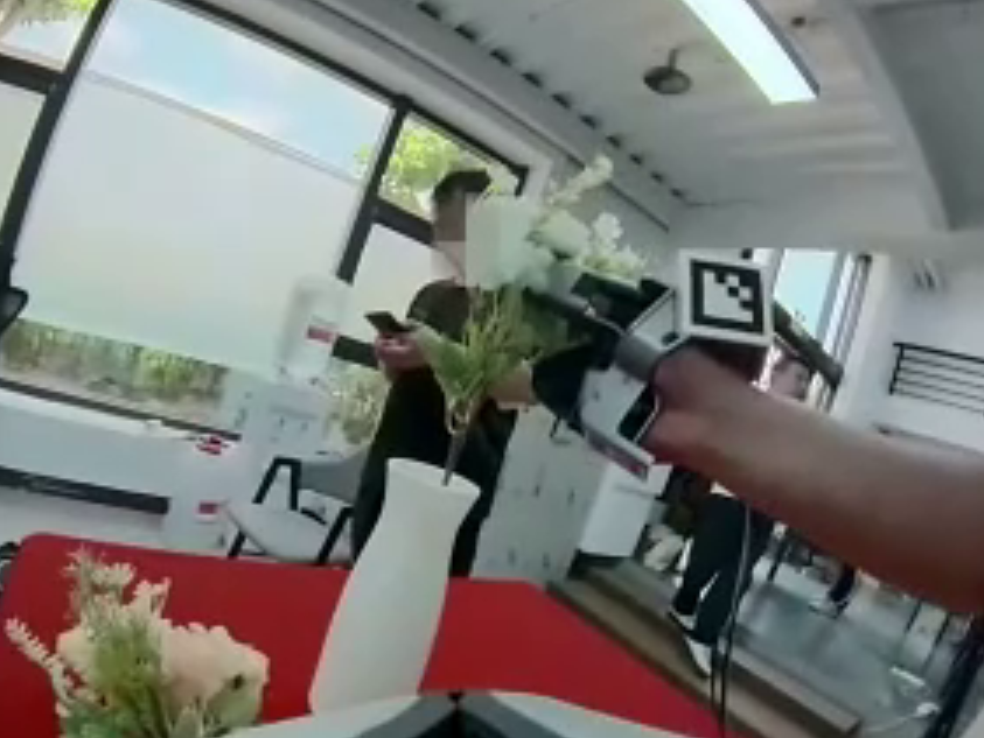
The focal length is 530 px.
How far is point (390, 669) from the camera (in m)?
0.422
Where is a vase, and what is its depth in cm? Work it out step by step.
Location: (393, 582)
Edge pixels: (347, 581), (444, 613)
Apparent size = √((444 - 347)² + (613 - 581)²) = 102 px
Actual size ≈ 8.5 cm
Depth = focal length × actual size / apparent size = 530 × 8.5 / 102 = 44.2 cm
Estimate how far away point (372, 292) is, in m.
3.142
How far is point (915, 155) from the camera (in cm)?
173.2
